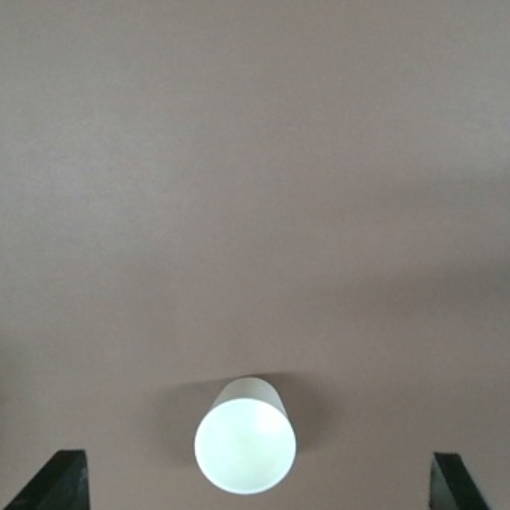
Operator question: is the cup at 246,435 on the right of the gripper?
no

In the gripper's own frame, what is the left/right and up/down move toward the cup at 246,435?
28 millimeters left / 93 millimeters down.

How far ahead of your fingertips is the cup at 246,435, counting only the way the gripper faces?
273 millimeters forward.

